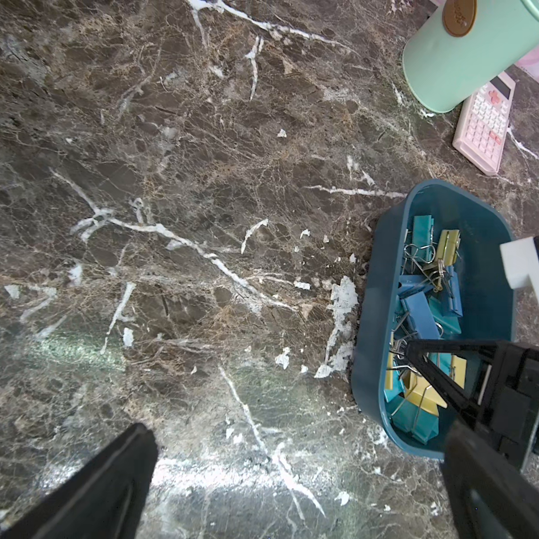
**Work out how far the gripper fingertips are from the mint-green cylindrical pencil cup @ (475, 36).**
40.7 centimeters.

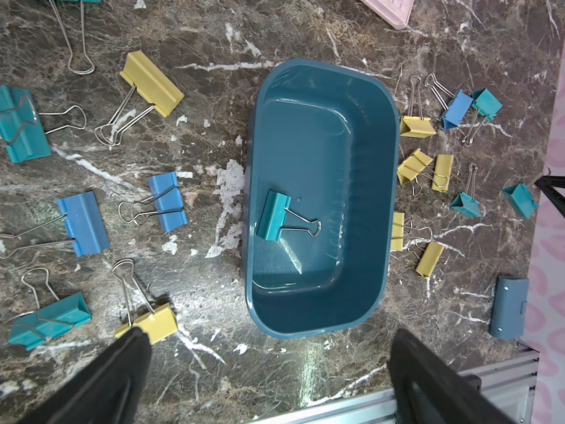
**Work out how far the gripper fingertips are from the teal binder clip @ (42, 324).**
22.2 centimeters.

